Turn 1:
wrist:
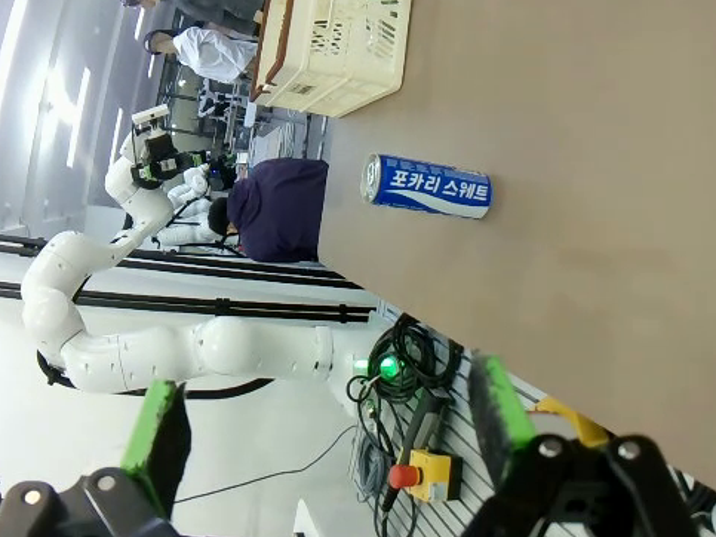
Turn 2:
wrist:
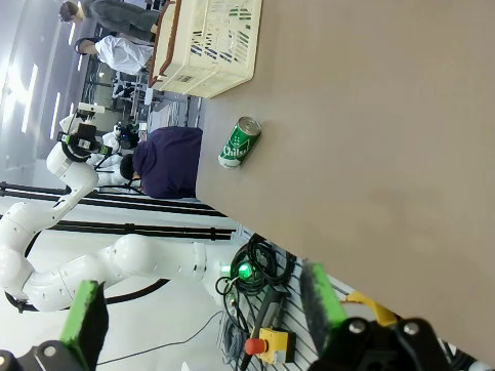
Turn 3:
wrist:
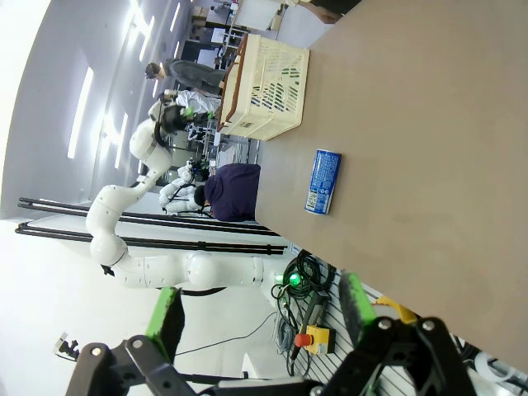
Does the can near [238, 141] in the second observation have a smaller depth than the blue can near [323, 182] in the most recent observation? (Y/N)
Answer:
N.
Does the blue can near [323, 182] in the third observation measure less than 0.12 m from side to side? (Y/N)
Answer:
Y.
